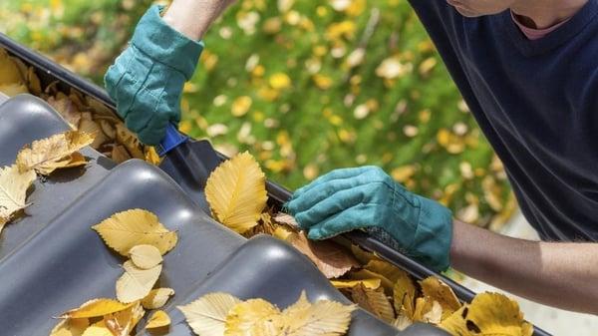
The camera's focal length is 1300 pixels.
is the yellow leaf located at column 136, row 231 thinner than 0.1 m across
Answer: Yep
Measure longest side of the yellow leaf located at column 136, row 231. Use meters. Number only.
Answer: 0.1
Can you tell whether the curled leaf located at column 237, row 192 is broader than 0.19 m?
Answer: Nope
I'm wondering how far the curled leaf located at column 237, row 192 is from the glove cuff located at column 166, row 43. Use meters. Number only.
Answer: 0.3
